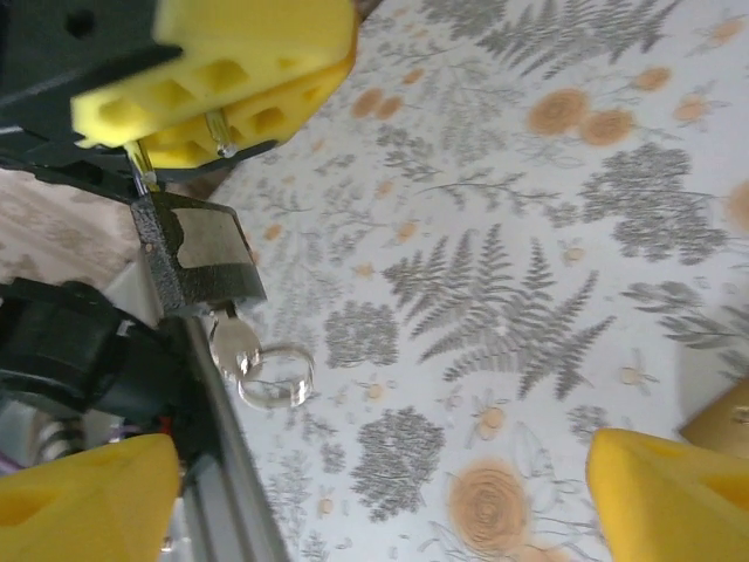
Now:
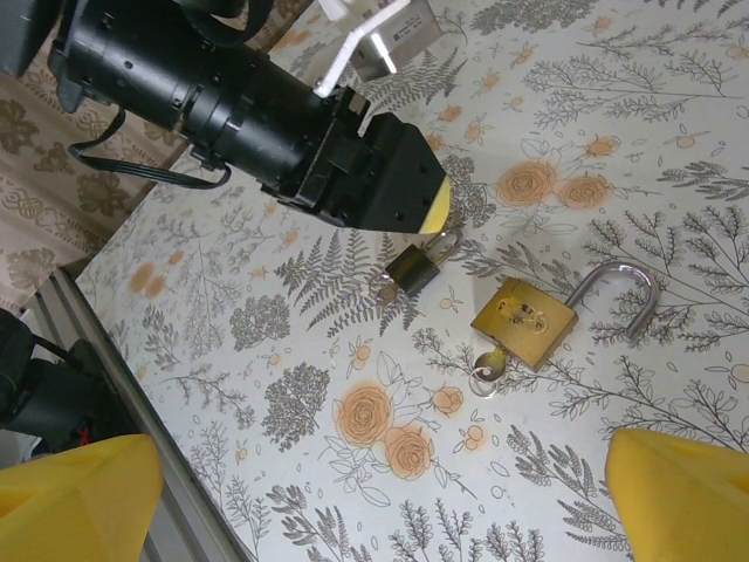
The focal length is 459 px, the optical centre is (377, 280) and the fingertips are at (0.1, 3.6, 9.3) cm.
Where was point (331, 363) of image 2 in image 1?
[448, 419]
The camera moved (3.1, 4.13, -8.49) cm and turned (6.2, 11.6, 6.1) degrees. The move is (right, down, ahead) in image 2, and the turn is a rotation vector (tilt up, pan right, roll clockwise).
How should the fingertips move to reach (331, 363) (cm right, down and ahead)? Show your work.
Match in image 1: (448, 419)
Lens distortion: small
Corrected for the turn = (448, 419) rotated by (-6.2, -11.6, -6.1) degrees = (373, 469)
Disparity in y = 469 − 363 = 106 px
Pixels from centre = 469 − 280 = 189 px
Depth = (focal length × move down − pixels from centre × move ahead) ÷ disparity = (459 × 4.13 − 189 × (-8.49)) ÷ 106 = (1895.67 − (-1604.61)) ÷ 106 = 3500.28 ÷ 106 = 33.0 cm
Right of the camera = (x − centre x) × depth ÷ focal length = (331 − 377) × 33.0 ÷ 459 = -3.3 cm
Down from the camera = (y − centre y) × depth ÷ focal length = (363 − 280) × 33.0 ÷ 459 = 6.0 cm
Offset = (right, down, depth) − fingertips = (-3.3, 6.0, 33.0) − (0.1, 3.6, 9.3) = (-3.4, 2.4, 23.7) cm
Between the fingers? no
